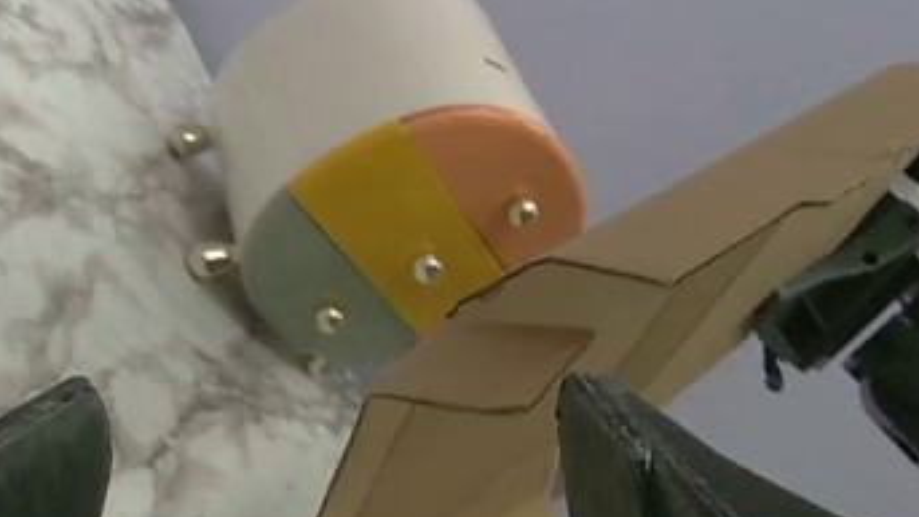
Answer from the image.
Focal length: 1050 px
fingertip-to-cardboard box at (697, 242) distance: 11 centimetres
